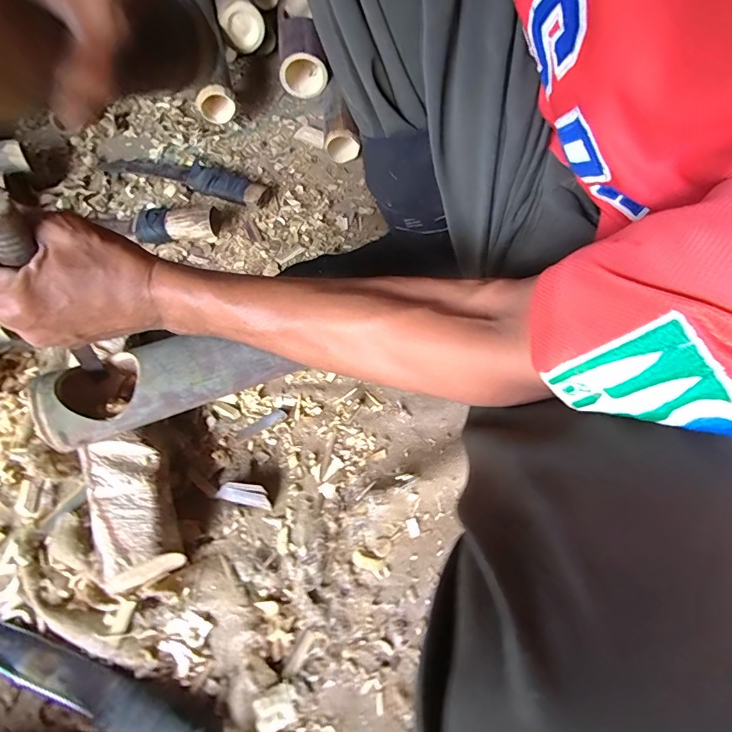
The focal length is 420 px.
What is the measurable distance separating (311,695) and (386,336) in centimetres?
34.8

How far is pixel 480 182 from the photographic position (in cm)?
31.1

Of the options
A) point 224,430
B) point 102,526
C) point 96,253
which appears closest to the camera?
point 96,253

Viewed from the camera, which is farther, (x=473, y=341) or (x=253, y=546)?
(x=253, y=546)

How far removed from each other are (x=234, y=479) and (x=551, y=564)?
0.384 meters

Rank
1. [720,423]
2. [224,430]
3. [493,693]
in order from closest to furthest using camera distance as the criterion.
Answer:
1. [493,693]
2. [720,423]
3. [224,430]

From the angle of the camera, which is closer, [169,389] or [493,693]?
[493,693]

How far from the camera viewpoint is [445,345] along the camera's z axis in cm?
23.1

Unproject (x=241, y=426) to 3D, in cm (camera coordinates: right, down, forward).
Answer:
(-14.7, 7.1, 49.8)

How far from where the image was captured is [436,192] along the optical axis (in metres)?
0.348

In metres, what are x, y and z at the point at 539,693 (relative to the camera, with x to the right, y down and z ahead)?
(0.045, 0.085, 0.110)

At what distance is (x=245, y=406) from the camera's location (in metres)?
0.509

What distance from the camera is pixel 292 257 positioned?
61.9 centimetres

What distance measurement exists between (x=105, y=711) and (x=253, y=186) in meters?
0.633

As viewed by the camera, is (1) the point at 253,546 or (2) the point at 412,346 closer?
(2) the point at 412,346

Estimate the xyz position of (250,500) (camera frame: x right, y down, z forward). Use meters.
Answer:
(-0.122, 0.142, 0.444)

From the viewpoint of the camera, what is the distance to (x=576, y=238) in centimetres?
28.2

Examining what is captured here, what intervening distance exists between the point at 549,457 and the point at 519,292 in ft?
0.337

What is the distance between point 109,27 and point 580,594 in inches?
13.32

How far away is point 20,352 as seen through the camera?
1.746 feet

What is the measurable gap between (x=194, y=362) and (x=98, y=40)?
0.836ft

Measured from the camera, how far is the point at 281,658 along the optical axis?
1.290 feet

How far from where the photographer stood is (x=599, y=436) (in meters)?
0.179
